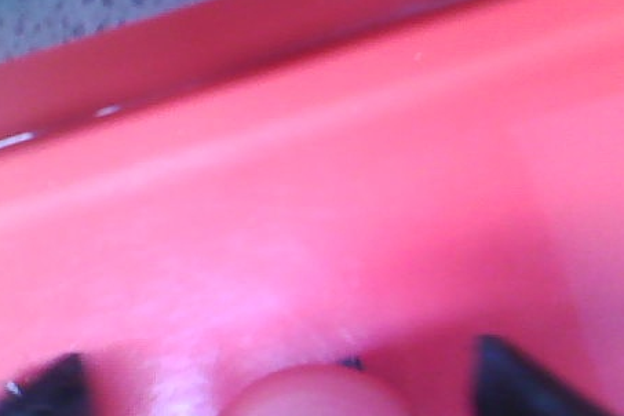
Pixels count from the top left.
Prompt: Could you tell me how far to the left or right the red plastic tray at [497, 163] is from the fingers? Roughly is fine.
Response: About 2 inches right.

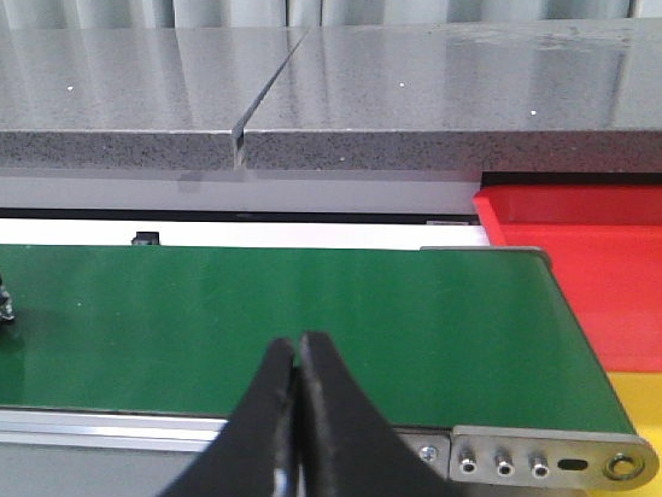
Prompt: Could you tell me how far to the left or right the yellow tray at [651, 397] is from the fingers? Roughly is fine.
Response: About 8 inches right.

